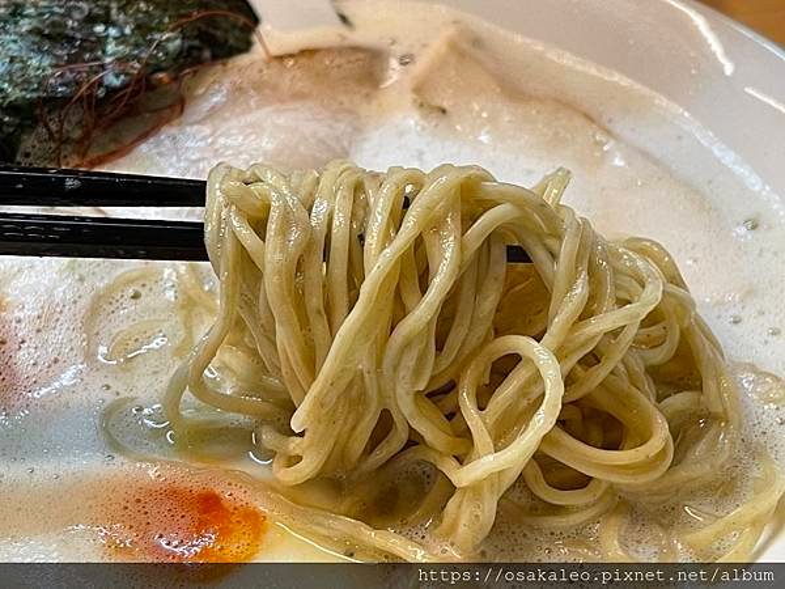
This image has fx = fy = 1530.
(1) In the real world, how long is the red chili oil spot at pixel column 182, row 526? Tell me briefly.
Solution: around 0.8 in
